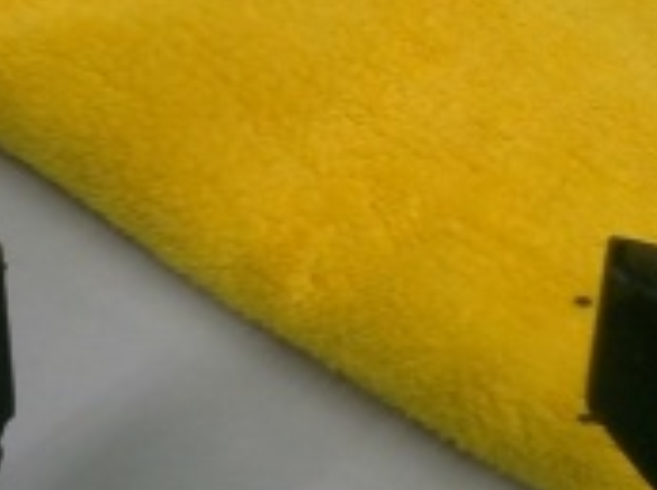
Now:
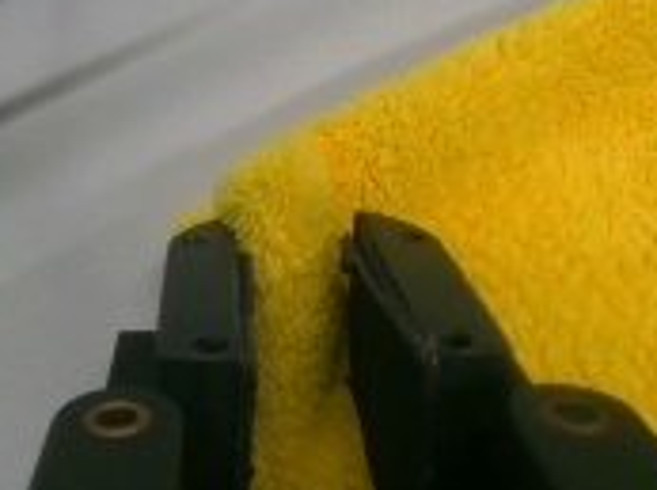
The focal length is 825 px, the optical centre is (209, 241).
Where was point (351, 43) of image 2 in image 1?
out of view
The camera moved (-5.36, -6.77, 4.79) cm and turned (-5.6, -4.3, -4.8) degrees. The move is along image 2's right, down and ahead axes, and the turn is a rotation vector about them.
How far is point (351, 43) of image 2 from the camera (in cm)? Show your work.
Same point in image 1: out of view, so can't triangulate
Depth by eye ≈ 14.0 cm
